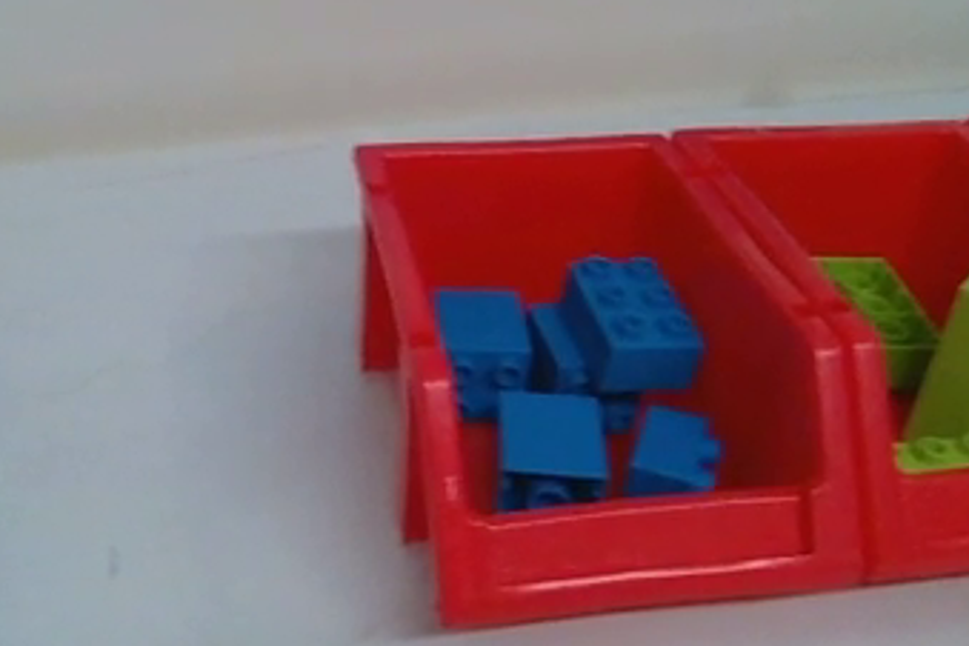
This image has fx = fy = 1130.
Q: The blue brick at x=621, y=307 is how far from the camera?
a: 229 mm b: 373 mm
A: b: 373 mm
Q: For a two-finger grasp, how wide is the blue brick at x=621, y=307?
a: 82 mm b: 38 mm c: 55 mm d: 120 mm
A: b: 38 mm
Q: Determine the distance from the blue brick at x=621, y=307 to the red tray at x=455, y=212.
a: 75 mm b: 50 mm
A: a: 75 mm
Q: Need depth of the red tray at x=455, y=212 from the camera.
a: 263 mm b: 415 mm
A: b: 415 mm
